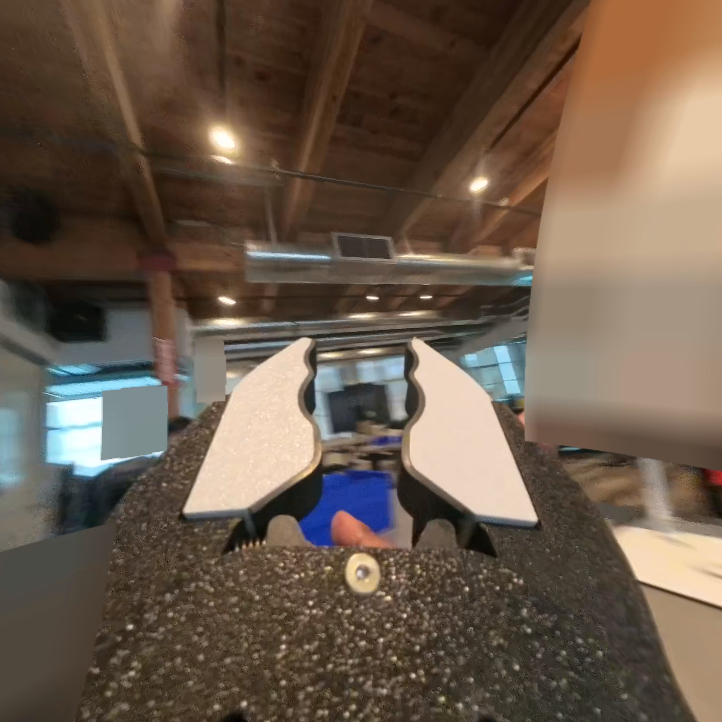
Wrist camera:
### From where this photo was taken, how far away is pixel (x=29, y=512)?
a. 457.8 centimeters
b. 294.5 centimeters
b

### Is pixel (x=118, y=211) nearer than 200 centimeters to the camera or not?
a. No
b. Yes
a

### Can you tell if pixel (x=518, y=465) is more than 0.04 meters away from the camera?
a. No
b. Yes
b

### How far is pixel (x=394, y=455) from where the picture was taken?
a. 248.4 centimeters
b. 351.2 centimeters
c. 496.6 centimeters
b

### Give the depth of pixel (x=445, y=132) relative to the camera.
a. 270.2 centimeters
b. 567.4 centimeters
a

